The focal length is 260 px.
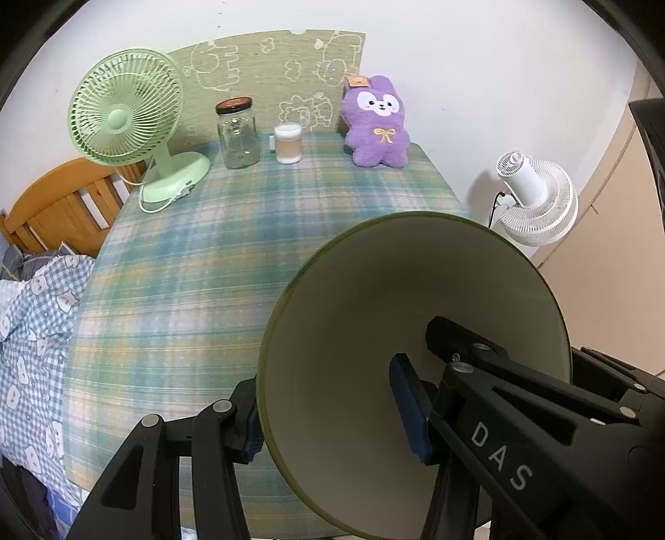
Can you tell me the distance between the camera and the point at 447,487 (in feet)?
0.141

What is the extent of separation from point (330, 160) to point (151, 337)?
449 millimetres

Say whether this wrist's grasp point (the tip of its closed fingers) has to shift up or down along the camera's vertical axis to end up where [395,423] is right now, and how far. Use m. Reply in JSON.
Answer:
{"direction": "down", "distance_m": 0.029}

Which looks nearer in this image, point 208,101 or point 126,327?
point 126,327

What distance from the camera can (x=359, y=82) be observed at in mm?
397

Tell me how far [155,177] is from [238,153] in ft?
0.641

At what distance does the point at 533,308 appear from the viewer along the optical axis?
87 mm

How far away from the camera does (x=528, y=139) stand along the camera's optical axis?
0.534 m

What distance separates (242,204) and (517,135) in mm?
801

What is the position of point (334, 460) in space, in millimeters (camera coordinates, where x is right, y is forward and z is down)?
(0, 79, 63)

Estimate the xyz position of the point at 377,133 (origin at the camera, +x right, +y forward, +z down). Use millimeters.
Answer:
(82, 423, -303)

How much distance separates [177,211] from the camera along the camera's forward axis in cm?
37.8

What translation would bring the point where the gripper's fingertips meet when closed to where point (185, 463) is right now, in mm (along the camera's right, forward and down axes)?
(-159, 58, 149)

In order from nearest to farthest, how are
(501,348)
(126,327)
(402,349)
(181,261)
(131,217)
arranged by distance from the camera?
1. (501,348)
2. (402,349)
3. (126,327)
4. (181,261)
5. (131,217)

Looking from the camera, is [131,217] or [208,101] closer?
[131,217]

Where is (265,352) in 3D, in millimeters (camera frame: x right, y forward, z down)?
(-20, 71, 18)

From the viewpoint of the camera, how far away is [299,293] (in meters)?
0.080

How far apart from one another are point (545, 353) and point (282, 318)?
0.110 m

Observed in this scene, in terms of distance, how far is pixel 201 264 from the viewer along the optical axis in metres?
0.321

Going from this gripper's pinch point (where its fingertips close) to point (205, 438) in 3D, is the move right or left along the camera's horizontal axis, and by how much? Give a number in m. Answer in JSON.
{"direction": "left", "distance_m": 0.036}

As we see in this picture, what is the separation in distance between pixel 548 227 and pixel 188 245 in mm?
795

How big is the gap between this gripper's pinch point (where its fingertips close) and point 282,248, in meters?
0.242

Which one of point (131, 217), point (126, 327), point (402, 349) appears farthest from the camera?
point (131, 217)

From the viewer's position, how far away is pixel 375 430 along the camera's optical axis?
0.102 m

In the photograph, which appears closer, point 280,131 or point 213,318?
point 213,318

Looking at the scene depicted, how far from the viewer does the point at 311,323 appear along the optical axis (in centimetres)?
9.0

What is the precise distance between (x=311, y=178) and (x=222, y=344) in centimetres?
32.6
